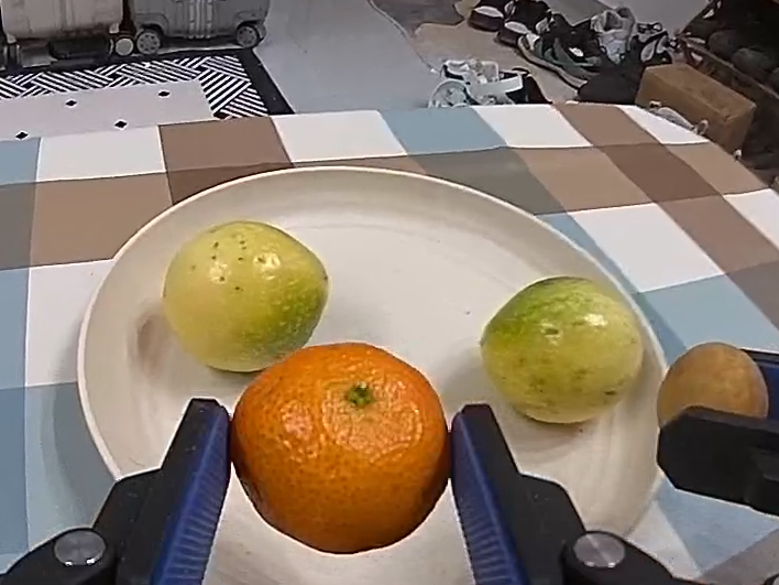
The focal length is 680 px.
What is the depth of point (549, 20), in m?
1.80
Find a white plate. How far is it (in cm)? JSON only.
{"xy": [421, 256], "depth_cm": 28.4}
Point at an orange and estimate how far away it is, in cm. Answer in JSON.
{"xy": [336, 435], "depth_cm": 11.1}
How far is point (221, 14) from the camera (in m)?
1.50
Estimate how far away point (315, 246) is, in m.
0.28
